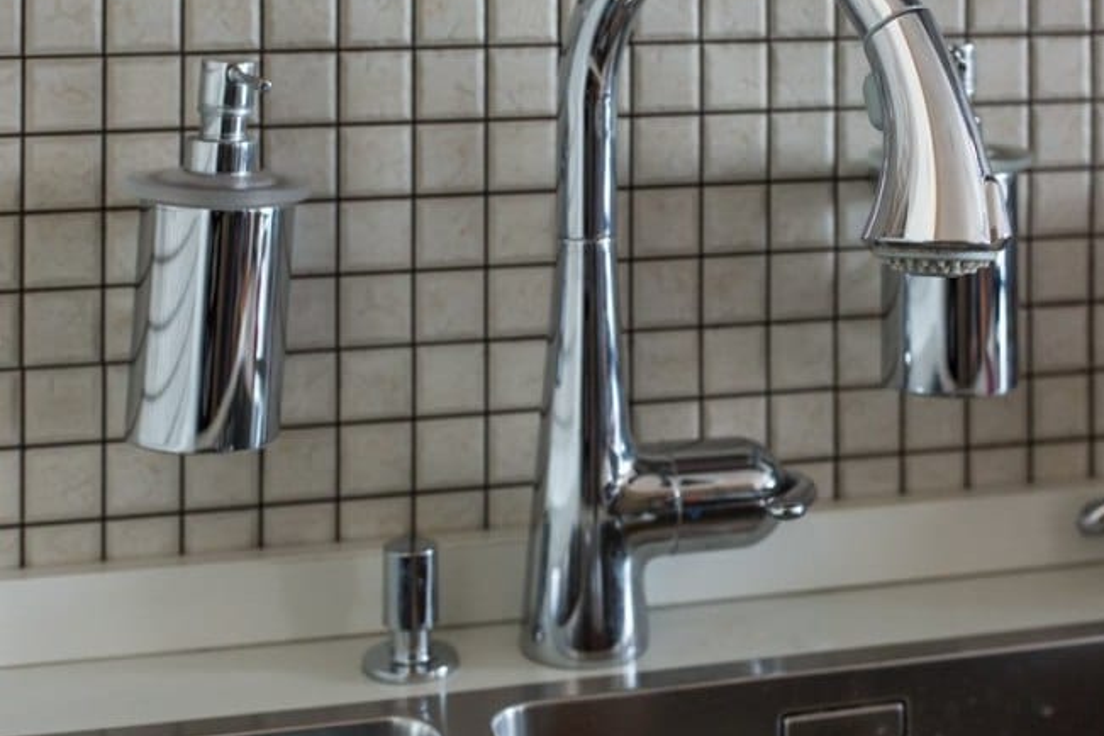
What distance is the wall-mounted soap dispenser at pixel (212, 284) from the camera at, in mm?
It's 1251 millimeters away.

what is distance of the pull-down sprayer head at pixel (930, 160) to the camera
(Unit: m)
Maybe 1.130 meters.

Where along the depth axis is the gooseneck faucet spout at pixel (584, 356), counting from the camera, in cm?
Roughly 131.9 centimeters.

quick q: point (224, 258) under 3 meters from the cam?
Yes

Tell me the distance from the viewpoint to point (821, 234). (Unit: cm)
143.0 centimeters, roughly.

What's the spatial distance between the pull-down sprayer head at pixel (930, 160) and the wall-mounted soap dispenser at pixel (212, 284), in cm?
The distance is about 36.6 centimeters.

